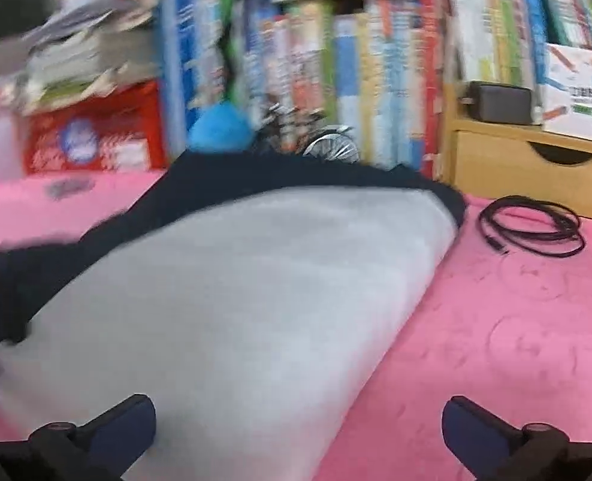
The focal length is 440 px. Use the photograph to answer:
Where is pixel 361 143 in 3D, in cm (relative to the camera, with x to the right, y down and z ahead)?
(7.7, -11.7, 53.3)

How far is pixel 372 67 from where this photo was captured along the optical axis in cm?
49.1

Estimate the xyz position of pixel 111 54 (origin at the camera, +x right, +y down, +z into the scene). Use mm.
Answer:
(-234, -246, 515)

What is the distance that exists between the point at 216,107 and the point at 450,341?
39.1 cm

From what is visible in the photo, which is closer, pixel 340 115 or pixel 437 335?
pixel 437 335

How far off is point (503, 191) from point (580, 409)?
0.283 m

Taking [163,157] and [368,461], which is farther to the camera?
[163,157]

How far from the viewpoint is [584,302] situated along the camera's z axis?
27.9 cm

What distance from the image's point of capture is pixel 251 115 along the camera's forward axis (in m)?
0.545

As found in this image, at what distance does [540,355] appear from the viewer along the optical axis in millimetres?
234

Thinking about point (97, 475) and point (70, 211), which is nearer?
point (97, 475)

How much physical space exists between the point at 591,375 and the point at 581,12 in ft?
1.301

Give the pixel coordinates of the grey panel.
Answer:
(230,313)

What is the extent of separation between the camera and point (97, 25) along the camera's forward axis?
1.695 feet

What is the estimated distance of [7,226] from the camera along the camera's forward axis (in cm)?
50.1

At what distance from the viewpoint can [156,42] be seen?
0.561 meters

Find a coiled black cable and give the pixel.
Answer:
(533,229)

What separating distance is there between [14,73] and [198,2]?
0.435 meters

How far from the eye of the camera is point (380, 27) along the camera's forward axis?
1.526 ft
